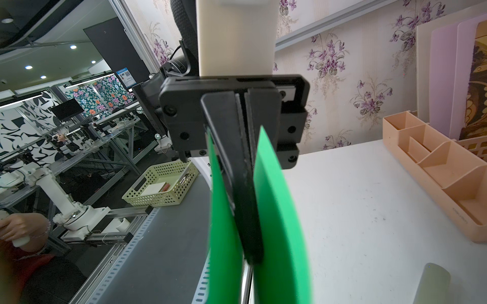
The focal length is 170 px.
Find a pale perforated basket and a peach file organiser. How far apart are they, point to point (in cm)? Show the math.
Pale perforated basket: at (170, 175), depth ≈ 90.5 cm
Peach file organiser: at (445, 168), depth ≈ 40.2 cm
Offset across the image ≈ 87.4 cm
Depth offset = 90.5 − 40.2 = 50.3 cm
Distance = √(offset across the image² + depth offset²) = √(87.4² + 50.3²) = 100.8 cm
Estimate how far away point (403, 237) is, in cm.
35.3
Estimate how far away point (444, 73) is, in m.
0.377
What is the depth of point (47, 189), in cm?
72.2
